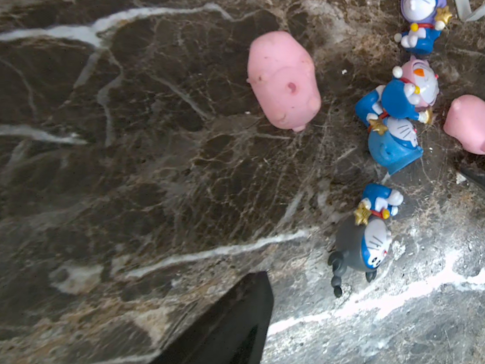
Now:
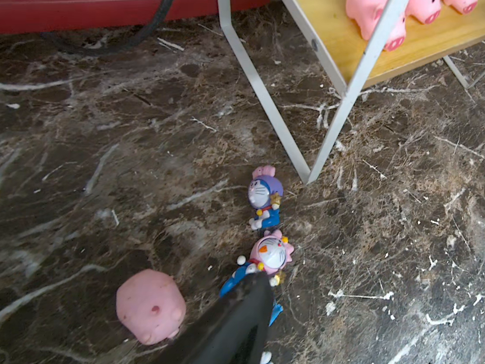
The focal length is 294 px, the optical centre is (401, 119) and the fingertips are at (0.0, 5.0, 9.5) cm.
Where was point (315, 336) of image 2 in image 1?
[440, 200]
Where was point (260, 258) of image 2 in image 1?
[414, 81]
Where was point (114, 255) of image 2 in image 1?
[242, 5]
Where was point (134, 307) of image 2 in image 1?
[271, 71]
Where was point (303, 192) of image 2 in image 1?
[457, 30]
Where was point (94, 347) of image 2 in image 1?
[214, 104]
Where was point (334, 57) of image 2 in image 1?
out of view
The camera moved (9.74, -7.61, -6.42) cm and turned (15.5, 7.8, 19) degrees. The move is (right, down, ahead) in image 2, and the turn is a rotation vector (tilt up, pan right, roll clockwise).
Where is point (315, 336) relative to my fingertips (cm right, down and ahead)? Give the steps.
Same point in image 1: (440, 200)
Lens distortion: small
With the camera's turn undone = (440, 200) rotated by (-15.5, -7.8, -19) degrees = (443, 278)
Disparity in x = 443 - 315 = 128 px
Pixels from centre = 443 - 401 = 42 px
Depth = (focal length * move right - pixels from centre * move ahead) / disparity = (294 * 9.74 - 42 * (-6.42)) / 128 = (2863.56 - (-269.64)) / 128 = 3133.2 / 128 = 24.5 cm
Right of the camera ~ -7.2 cm
Down from the camera ~ 16.9 cm
From the fingertips = (right, down, depth) - fingertips = (-7.2, 16.9, 24.5) - (0.0, 5.0, 9.5) = (-7.2, 11.9, 15.0) cm
Between the fingers? no
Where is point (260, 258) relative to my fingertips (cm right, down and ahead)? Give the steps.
Same point in image 1: (414, 81)
Lens distortion: small
With the camera's turn undone = (414, 81) rotated by (-15.5, -7.8, -19) degrees = (374, 164)
Disparity in x = 374 - 260 = 114 px
Pixels from centre = 374 - 401 = -27 px
Depth = (focal length * move right - pixels from centre * move ahead) / disparity = (294 * 9.74 - (-27) * (-6.42)) / 114 = (2863.56 - 173.34) / 114 = 2690.22 / 114 = 23.6 cm
Right of the camera ~ -11.3 cm
Down from the camera ~ 10.4 cm
From the fingertips = (right, down, depth) - fingertips = (-11.3, 10.4, 23.6) - (0.0, 5.0, 9.5) = (-11.3, 5.4, 14.1) cm
Between the fingers? no
